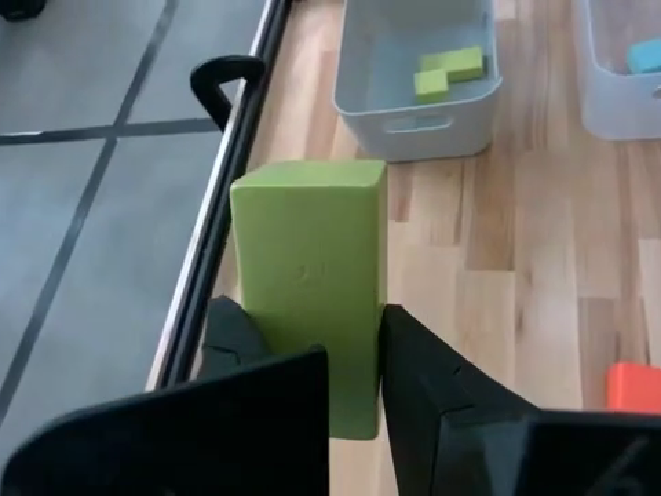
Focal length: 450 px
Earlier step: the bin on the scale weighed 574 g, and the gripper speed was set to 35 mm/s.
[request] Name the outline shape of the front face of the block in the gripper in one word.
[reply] rectangle
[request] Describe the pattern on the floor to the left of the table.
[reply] grey tiles with dark grout lines
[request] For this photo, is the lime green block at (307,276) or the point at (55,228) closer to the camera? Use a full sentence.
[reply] Measured from the camera, the closer of the lime green block at (307,276) and the point at (55,228) is the lime green block at (307,276).
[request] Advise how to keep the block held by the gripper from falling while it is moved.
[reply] keep a firm, steady grip
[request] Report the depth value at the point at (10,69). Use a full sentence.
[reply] The point at (10,69) has a depth from the camera of 2.64 metres.
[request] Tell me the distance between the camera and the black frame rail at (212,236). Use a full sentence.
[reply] The depth of the black frame rail at (212,236) is 0.44 metres.
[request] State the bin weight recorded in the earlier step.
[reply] 574 g
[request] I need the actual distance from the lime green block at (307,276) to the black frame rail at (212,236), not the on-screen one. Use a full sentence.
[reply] The straight-line distance between the lime green block at (307,276) and the black frame rail at (212,236) is 0.37 metres.
